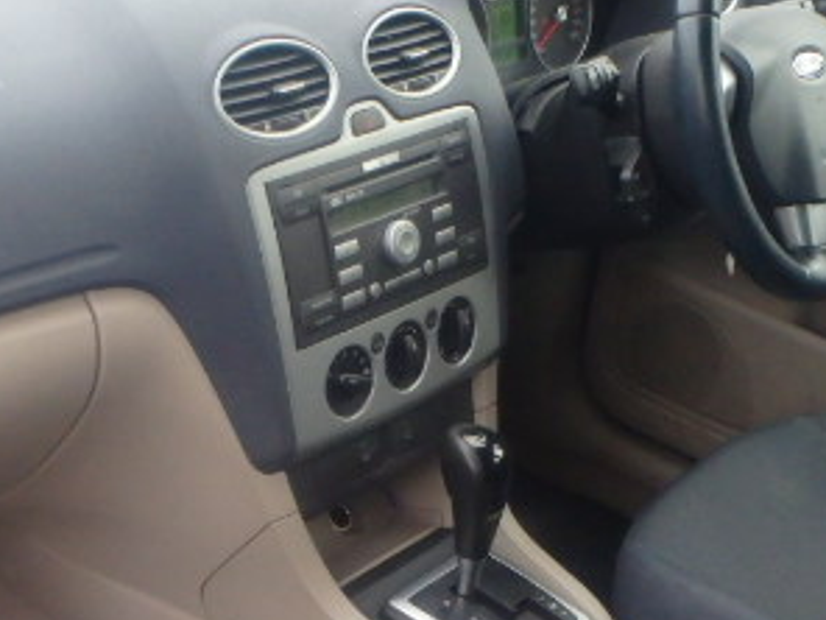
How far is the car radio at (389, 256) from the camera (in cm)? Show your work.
Opposite edges: (373, 99), (373, 428)
Physical size ≈ 25.0 cm
Apparent size = 428 − 99 = 329 px
Focal length ≈ 1440 px
Distance from the camera = focal length × physical size / apparent size = 1440 × 25.0 / 329 = 109.4 cm
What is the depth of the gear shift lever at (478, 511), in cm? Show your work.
Opposite edges: (453, 425), (472, 595)
Physical size ≈ 13.3 cm
Apparent size = √((472 − 453)² + (595 − 425)²) = 171 px
Distance from the camera = focal length × physical size / apparent size = 1440 × 13.3 / 171 = 112.0 cm
